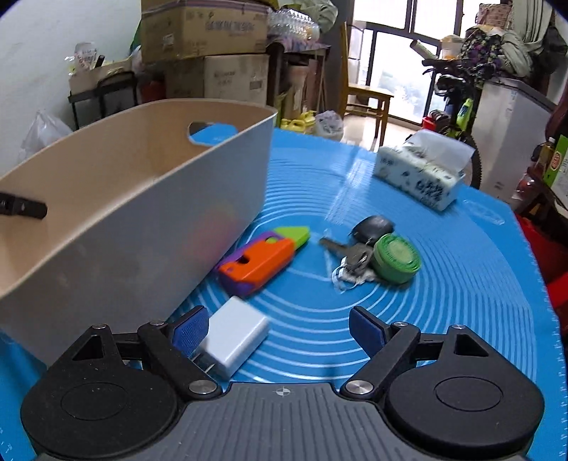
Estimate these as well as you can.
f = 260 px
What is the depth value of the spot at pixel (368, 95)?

Approx. 154.9 cm.

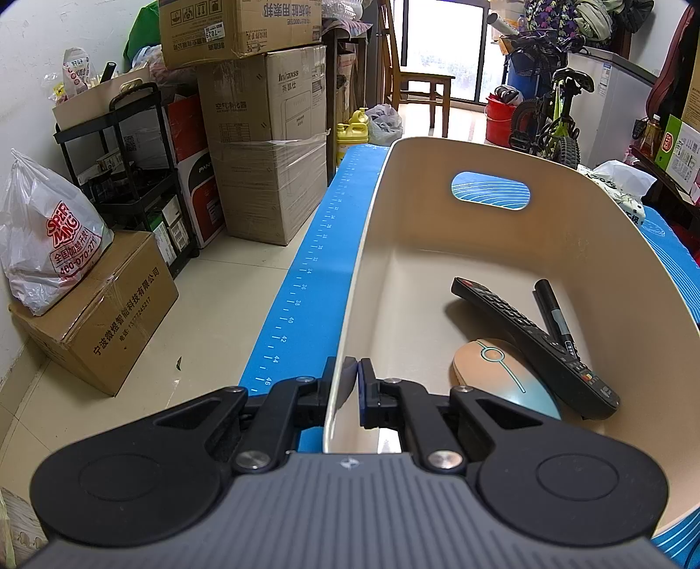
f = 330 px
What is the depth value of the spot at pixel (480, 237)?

Approx. 30.5 cm.

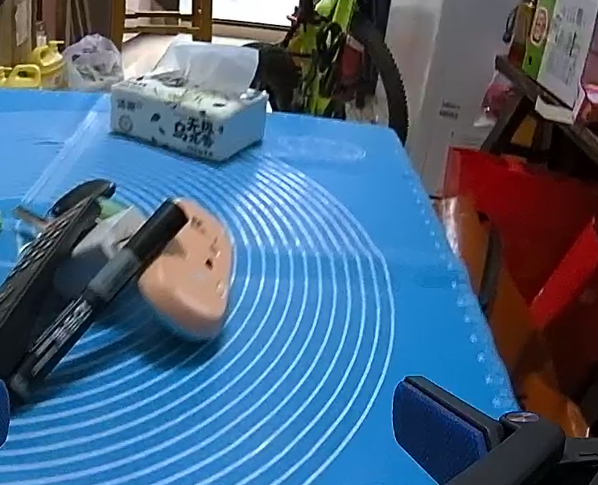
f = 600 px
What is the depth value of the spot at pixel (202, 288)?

Approx. 32.8 cm.

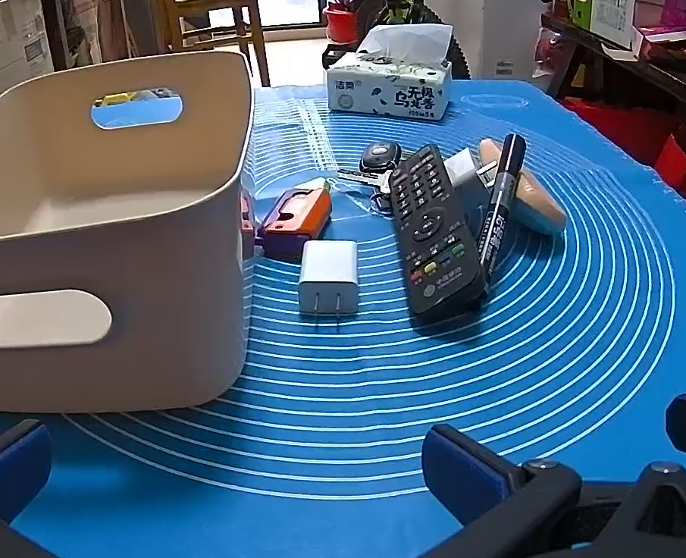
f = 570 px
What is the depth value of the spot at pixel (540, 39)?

Approx. 139.1 cm.

